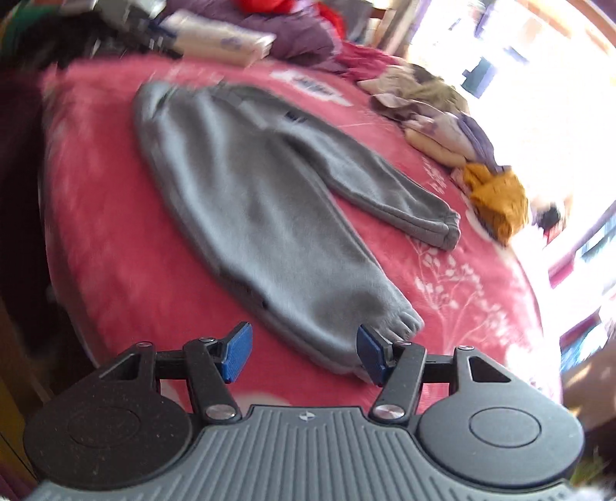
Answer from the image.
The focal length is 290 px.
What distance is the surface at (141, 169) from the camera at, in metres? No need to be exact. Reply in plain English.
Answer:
From the lens, the surface at (141, 169) is about 0.25 m away.
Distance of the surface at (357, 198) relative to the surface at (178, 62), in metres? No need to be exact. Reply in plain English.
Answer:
The segment joining the surface at (178, 62) and the surface at (357, 198) has a length of 0.54 m.
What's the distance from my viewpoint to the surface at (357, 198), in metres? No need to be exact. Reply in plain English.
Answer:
The distance from the camera to the surface at (357, 198) is 0.36 m.
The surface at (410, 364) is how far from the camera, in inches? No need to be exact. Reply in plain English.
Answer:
The estimated depth of the surface at (410, 364) from the camera is 3 in.
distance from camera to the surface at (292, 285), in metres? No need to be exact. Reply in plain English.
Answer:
From where the picture was taken, the surface at (292, 285) is about 0.24 m away.
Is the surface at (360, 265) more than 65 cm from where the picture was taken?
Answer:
No
